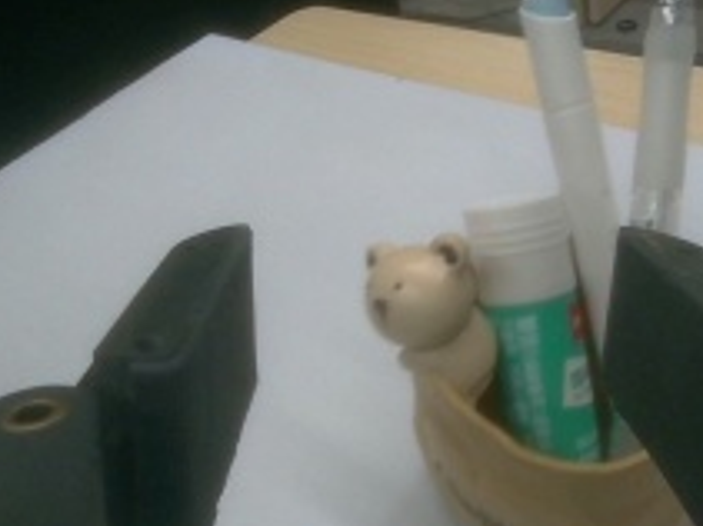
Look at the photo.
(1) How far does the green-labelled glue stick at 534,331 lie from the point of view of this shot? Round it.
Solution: 0.18 meters.
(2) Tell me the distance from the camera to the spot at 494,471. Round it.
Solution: I'd estimate 0.17 meters.
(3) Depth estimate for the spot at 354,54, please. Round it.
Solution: The spot at 354,54 sits about 0.52 meters away.
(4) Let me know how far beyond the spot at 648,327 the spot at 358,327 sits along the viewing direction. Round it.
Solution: Looks like 0.21 meters.
